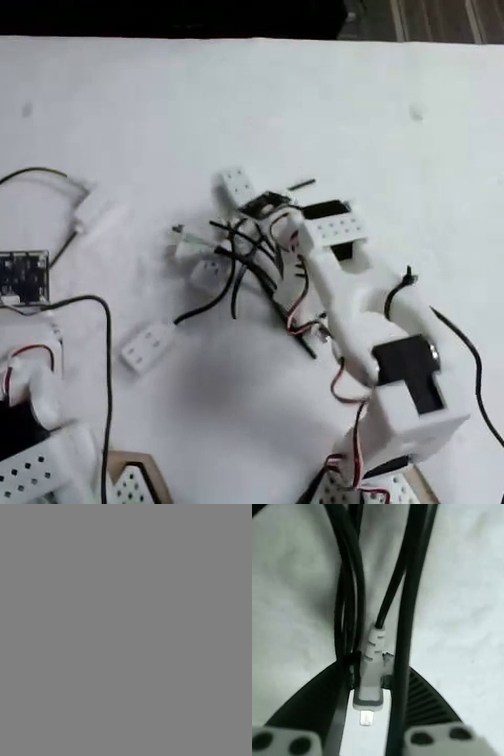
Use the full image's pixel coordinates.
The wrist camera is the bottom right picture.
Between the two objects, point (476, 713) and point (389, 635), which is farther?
point (476, 713)

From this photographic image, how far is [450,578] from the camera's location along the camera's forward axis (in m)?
0.10

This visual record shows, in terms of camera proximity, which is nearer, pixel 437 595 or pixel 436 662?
pixel 437 595

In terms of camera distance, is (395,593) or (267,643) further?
(267,643)

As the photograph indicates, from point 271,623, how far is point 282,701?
67 millimetres

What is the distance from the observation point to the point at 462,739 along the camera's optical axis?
0.250ft

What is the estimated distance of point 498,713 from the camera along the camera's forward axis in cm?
15.4

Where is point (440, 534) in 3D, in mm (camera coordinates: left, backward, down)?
(-24, -93, -37)

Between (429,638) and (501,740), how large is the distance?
0.10 m

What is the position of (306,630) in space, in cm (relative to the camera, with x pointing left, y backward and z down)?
(3.8, -12.7, 0.0)

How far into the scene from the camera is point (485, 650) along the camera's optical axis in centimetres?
12.5

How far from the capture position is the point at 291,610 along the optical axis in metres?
0.12

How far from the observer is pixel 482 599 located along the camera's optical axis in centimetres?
10.8

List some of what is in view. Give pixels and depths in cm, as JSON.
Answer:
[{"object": "plug", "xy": [369, 678], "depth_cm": 11.5}]

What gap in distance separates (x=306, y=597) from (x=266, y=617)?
26 mm

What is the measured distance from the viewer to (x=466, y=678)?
138mm

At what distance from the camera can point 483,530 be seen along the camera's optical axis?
3.58 inches
